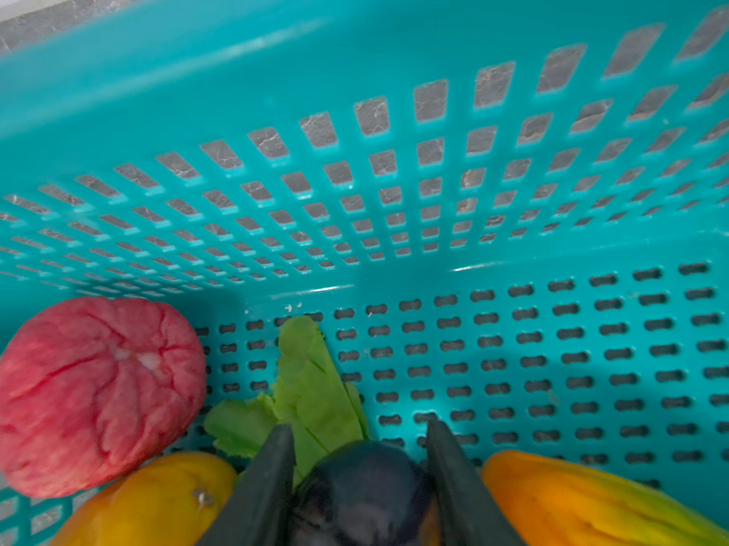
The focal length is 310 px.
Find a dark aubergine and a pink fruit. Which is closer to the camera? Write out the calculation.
Dark aubergine: pixel (364, 499), depth ≈ 6.9 cm
Pink fruit: pixel (94, 393), depth ≈ 10.2 cm
Comparison: 6.9 < 10.2
Closer to the camera: dark aubergine
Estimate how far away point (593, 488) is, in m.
0.087
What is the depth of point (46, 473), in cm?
9.6
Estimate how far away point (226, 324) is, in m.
0.153
